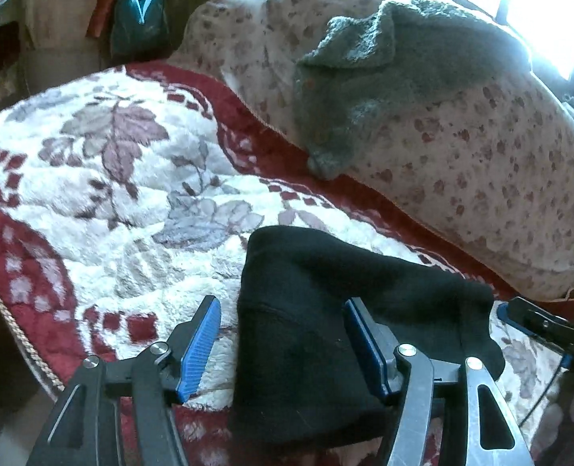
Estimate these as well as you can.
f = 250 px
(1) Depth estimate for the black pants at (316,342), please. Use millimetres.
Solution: 126 millimetres
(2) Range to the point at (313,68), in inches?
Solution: 16.4 inches
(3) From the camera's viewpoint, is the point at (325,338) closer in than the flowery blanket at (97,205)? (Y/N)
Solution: Y
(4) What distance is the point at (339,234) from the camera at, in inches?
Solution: 12.6 inches
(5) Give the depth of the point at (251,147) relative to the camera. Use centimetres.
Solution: 42.2 centimetres
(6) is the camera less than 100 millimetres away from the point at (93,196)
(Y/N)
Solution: N
